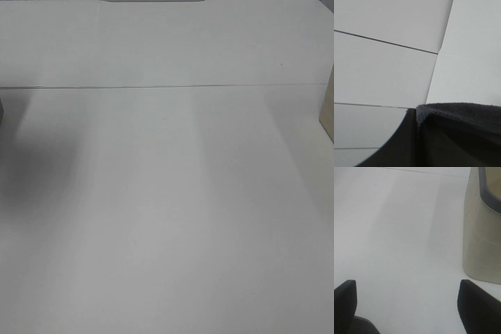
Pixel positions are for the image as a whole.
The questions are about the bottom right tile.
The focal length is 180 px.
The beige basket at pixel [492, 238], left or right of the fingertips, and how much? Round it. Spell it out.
Five inches right
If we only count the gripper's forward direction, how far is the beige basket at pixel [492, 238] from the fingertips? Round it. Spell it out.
Six inches
